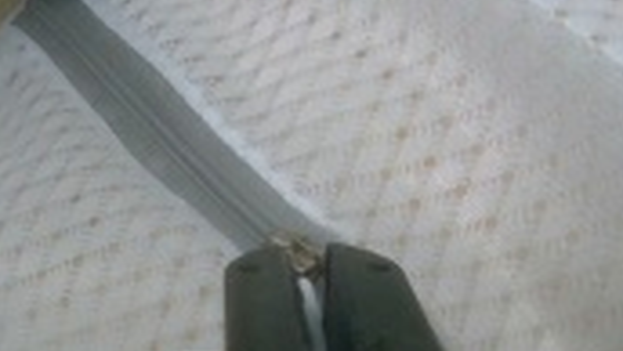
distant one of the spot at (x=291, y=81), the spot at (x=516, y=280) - the spot at (x=291, y=81)
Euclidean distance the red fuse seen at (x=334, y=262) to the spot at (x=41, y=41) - not found
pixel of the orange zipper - not in frame
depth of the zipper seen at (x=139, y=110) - 16.8 centimetres
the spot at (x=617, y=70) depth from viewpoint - 14.3 centimetres
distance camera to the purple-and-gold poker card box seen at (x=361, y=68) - not visible
